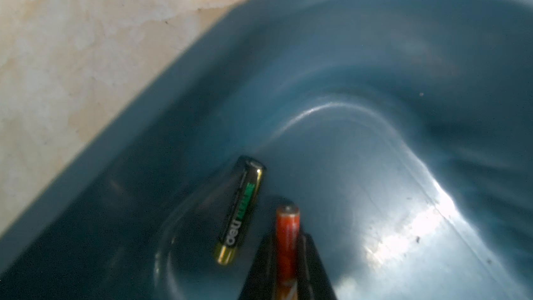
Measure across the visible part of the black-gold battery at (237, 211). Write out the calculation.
Real size: about 1.0 cm
Endpoints: (228, 209), (251, 215)
Size in pixels = sqrt((251 - 228)^2 + (215 - 209)^2) = 24 px
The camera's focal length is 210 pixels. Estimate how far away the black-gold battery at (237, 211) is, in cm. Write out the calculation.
Depth = focal length * real size / size in pixels = 210 * 1.0 / 24 = 8.8 cm
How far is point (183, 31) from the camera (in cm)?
10.3
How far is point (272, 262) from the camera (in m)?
0.080
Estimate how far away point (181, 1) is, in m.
0.103
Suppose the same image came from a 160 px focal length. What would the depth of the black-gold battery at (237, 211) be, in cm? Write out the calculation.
Depth = focal length * real size / size in pixels = 160 * 1.0 / 24 = 6.7 cm
